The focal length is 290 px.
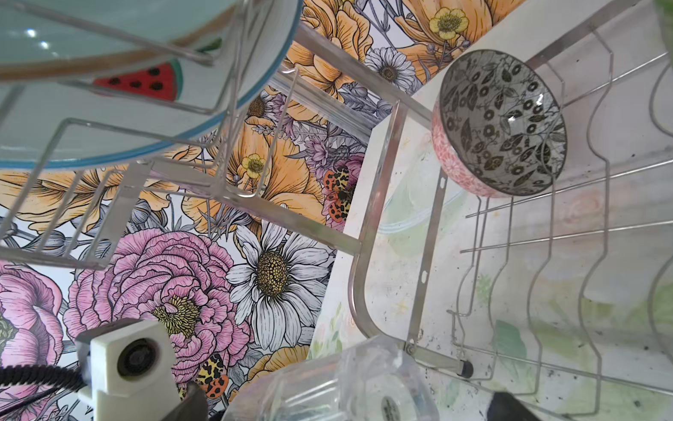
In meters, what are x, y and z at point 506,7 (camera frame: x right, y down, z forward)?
(0.269, -0.296, 0.480)

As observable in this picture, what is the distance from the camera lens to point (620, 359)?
0.180 meters

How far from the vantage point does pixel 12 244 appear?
1.820 ft

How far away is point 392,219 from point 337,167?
0.343 meters

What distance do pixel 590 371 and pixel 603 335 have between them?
1.04 inches

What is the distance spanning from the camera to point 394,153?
29.0cm

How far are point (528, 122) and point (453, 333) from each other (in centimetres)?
21.2

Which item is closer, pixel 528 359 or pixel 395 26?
pixel 528 359

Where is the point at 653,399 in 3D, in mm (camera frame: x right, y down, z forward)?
(197, 109, 159)

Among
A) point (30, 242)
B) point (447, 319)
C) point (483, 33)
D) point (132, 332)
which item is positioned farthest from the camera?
point (30, 242)

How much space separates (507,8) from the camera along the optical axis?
1.572ft

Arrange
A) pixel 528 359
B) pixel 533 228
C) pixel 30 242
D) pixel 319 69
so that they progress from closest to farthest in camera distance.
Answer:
pixel 528 359
pixel 533 228
pixel 30 242
pixel 319 69

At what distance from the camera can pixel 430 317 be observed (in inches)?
13.88

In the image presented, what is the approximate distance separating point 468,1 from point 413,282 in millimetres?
430

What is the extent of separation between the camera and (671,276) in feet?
0.580

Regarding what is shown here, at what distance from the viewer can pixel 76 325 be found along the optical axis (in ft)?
1.859

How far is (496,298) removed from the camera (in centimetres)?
28.1

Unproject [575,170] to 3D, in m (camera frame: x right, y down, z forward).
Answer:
(0.223, -0.034, 0.264)

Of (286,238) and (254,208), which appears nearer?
(254,208)

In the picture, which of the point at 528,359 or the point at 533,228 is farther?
the point at 533,228

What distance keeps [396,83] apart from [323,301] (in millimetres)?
536

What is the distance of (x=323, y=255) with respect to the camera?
778mm

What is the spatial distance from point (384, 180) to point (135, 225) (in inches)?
23.33
